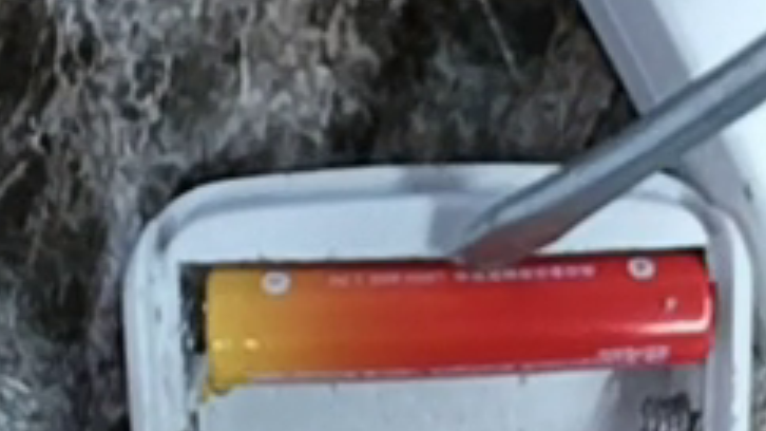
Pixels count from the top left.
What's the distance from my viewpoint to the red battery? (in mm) Somewhere near 88 millimeters.
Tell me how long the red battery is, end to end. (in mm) Probably 43 millimeters.
